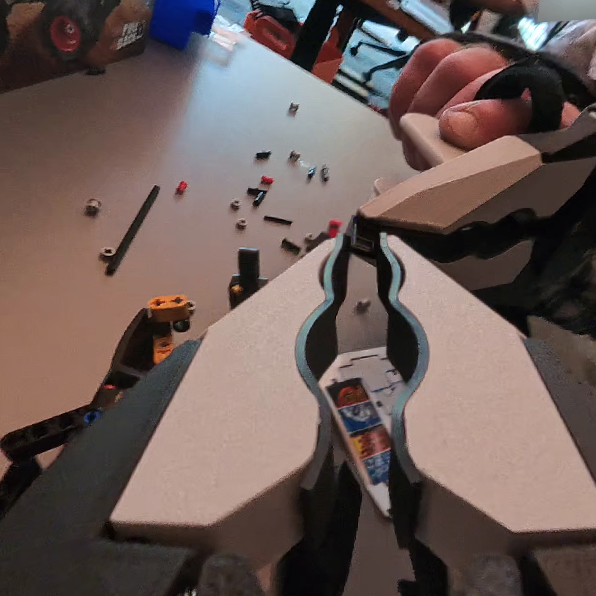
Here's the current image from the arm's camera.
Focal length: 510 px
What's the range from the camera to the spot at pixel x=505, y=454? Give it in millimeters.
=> 70 mm or so.
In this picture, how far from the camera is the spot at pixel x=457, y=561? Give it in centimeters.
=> The camera is 6.8 cm from the spot at pixel x=457, y=561.
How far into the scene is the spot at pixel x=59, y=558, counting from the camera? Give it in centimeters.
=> Looks like 6.5 cm.
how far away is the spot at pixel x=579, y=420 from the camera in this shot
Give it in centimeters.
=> About 7.3 cm.
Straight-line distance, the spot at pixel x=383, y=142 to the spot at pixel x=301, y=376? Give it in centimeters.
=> About 58.4 cm apart.
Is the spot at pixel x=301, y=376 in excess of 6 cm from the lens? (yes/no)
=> yes
